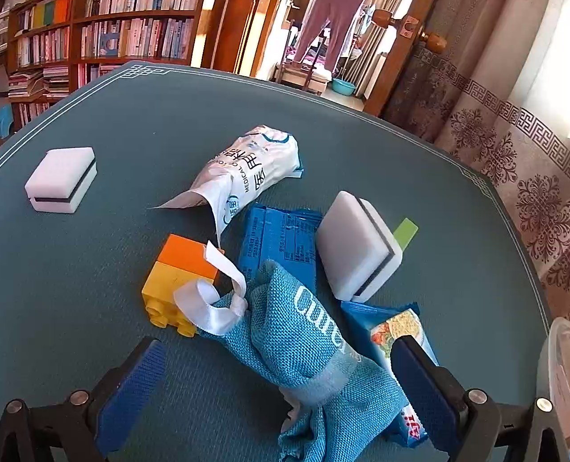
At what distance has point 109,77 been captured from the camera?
1.103ft

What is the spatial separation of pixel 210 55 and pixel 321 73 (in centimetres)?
204.4

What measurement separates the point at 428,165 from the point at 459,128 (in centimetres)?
44.8

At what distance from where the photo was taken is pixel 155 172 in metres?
0.211

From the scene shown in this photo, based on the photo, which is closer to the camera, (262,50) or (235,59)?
(235,59)

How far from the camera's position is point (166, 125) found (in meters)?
0.264

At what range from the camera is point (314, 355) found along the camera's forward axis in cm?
9.3

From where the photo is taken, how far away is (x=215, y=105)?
1.049 feet

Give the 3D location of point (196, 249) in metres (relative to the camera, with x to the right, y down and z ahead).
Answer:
(-0.045, 0.009, 0.136)

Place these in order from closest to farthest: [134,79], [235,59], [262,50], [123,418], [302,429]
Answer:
[123,418] → [302,429] → [134,79] → [235,59] → [262,50]

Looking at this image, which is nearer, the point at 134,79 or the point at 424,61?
the point at 134,79

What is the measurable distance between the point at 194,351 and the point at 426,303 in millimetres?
177

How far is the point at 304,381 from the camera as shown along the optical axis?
0.297ft

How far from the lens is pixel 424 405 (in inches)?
2.75

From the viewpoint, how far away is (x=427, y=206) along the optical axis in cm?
29.9

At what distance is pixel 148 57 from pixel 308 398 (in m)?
1.457

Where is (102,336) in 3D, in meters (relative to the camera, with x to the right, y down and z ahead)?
(-0.099, 0.055, 0.117)

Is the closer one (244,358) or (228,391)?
(244,358)

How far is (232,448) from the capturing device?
0.100m

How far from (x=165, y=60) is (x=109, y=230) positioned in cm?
123.8

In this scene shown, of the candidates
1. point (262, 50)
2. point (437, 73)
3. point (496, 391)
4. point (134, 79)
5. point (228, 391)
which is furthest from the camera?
point (262, 50)

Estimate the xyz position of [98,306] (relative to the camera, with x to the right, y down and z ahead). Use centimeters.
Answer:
(-10.7, 4.1, 12.7)

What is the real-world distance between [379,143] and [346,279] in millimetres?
288
